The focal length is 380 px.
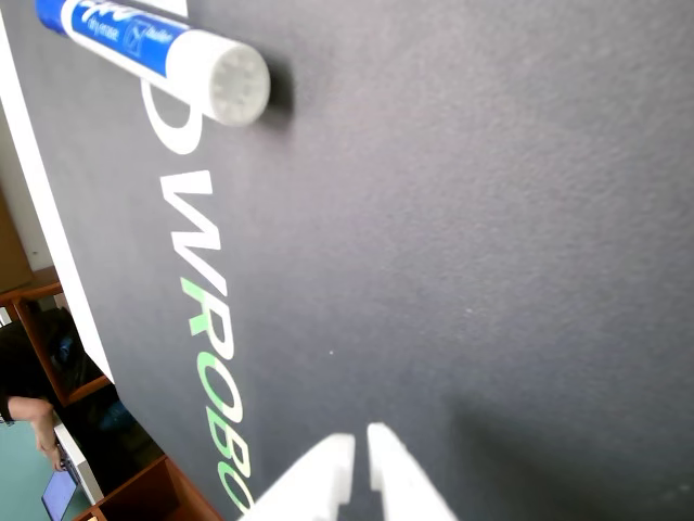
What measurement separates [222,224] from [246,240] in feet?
0.045

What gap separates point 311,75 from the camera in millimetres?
86

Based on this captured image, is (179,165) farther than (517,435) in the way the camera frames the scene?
Yes

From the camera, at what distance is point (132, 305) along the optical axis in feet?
0.766

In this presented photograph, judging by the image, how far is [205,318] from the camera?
6.69 inches

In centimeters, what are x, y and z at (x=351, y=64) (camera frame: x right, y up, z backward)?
(0.1, 4.2, -7.9)

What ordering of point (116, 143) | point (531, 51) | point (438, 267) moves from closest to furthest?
point (531, 51) < point (438, 267) < point (116, 143)

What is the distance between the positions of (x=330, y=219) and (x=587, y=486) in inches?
3.18

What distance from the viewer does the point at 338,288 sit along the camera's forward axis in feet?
0.342

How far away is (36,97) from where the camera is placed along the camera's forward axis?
0.222m

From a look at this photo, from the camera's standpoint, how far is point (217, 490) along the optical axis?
0.824 feet

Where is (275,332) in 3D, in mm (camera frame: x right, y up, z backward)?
(-25, -24, -134)

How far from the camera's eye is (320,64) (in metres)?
0.084

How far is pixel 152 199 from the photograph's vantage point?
0.164 metres

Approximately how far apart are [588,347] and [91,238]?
0.272 m

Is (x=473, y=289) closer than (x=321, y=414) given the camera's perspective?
Yes

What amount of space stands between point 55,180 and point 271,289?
0.723 ft

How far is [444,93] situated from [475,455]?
8.2cm

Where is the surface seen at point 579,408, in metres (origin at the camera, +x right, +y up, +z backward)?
(0.045, -0.027, -0.072)

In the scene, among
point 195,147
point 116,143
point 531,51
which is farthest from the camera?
point 116,143

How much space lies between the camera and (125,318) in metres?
0.253

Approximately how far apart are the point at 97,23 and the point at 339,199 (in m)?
0.090
